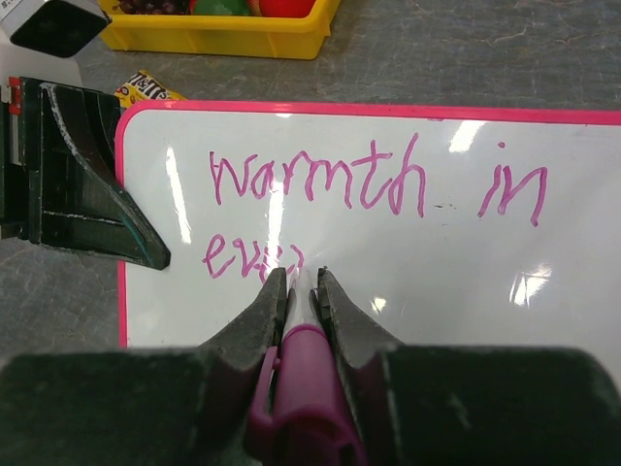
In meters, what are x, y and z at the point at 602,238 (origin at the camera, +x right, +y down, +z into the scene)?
(0.129, 0.002, 0.165)

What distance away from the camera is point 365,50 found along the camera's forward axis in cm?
47.3

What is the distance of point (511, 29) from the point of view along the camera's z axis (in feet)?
1.45

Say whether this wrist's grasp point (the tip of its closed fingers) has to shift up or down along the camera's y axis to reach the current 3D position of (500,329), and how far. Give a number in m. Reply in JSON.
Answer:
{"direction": "down", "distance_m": 0.028}

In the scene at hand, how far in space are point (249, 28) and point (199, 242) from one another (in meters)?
0.33

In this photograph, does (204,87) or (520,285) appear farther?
(204,87)

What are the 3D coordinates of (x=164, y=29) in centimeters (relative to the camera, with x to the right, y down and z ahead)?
(-19.3, -27.3, 50.2)

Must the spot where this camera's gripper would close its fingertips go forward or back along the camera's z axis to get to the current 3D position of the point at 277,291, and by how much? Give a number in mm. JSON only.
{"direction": "back", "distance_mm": 30}

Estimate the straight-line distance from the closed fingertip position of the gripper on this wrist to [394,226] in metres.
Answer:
0.07

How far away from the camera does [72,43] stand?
235mm

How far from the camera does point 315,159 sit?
0.20 m

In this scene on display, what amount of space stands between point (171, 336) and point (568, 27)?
1.707 feet

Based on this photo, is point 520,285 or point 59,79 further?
point 59,79

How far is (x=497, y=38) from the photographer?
44.0 cm

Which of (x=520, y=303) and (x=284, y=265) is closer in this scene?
(x=520, y=303)

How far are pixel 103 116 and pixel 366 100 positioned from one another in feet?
0.94

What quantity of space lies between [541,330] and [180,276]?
20.1 cm

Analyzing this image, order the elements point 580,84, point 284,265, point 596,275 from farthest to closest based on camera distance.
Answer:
1. point 580,84
2. point 284,265
3. point 596,275

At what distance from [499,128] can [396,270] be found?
8.2 cm

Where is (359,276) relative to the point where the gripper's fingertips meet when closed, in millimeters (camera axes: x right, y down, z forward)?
(29, 4, 53)

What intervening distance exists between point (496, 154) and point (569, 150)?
1.15 inches

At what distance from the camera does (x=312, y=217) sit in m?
0.21

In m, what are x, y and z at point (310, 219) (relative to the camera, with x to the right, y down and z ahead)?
(0.001, -0.007, 0.207)

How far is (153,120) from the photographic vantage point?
229 mm

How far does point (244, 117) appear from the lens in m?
0.21

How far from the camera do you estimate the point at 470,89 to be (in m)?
0.41

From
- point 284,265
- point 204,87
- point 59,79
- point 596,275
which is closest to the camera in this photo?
point 596,275
